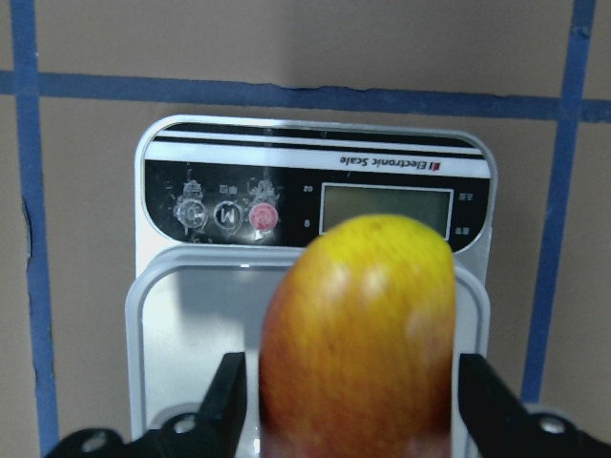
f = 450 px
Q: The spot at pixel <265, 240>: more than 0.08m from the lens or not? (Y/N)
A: Y
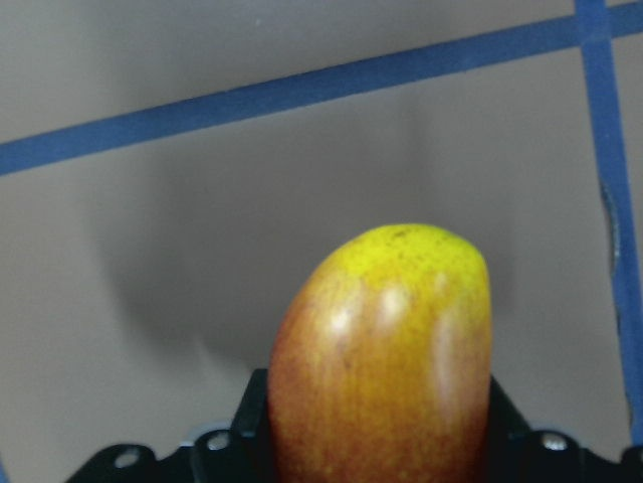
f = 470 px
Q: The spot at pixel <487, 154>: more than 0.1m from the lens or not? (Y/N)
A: Y
